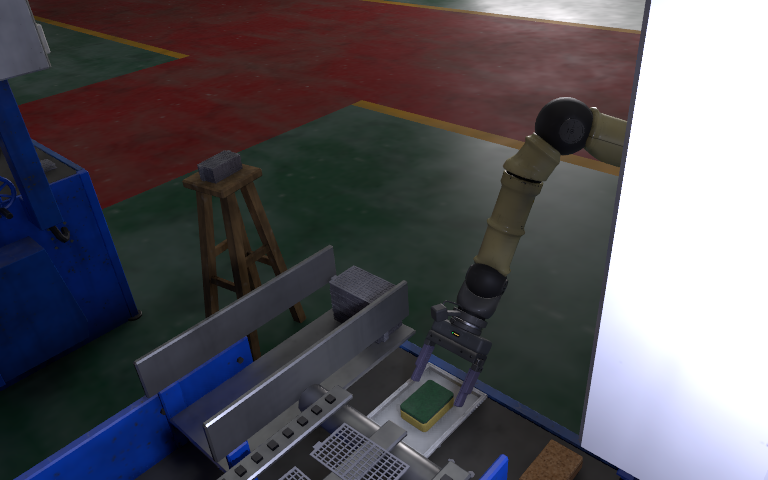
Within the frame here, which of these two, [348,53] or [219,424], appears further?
[348,53]

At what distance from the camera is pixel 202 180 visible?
2115 millimetres

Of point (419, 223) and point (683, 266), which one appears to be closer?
point (683, 266)

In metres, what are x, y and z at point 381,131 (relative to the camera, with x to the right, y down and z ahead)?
(-0.017, -0.756, 4.270)

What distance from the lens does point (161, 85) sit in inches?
217.60

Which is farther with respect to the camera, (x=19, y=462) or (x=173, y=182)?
(x=173, y=182)

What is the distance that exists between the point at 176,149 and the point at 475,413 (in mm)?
3576

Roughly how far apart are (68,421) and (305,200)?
170.3cm

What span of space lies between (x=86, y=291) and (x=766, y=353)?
2.500 meters

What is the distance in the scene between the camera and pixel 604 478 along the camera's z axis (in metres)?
1.057

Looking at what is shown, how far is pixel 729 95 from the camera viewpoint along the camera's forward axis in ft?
1.255

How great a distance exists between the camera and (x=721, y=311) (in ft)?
1.474

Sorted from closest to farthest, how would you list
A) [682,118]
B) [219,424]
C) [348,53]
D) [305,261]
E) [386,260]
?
[682,118], [219,424], [305,261], [386,260], [348,53]

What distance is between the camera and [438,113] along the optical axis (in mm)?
4488

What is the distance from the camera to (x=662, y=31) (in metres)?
0.393

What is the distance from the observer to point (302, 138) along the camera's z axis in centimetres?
425.7

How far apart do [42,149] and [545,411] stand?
7.263ft

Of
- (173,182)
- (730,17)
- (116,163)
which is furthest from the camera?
(116,163)

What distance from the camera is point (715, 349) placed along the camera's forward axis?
466 mm

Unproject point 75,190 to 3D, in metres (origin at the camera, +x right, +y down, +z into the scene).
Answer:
(-1.156, -0.185, 2.296)

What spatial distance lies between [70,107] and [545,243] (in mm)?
4233

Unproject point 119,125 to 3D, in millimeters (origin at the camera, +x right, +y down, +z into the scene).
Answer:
(-2036, -882, 4719)

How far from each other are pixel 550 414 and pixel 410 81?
365.4 cm
